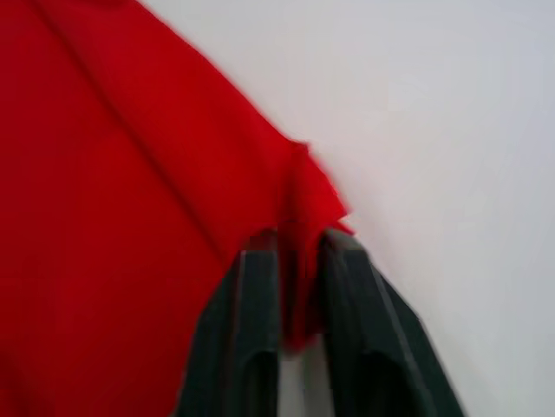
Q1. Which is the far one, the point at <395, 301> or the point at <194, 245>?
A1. point at <194, 245>

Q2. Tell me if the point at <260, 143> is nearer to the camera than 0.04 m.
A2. no

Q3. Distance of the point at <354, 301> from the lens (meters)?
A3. 0.064

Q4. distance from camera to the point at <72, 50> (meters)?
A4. 0.145

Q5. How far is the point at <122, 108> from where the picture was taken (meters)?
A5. 0.127

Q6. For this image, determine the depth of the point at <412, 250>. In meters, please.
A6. 0.101

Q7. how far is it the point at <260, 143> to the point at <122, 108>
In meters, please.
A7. 0.058

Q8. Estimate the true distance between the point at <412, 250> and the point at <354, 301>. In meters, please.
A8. 0.045

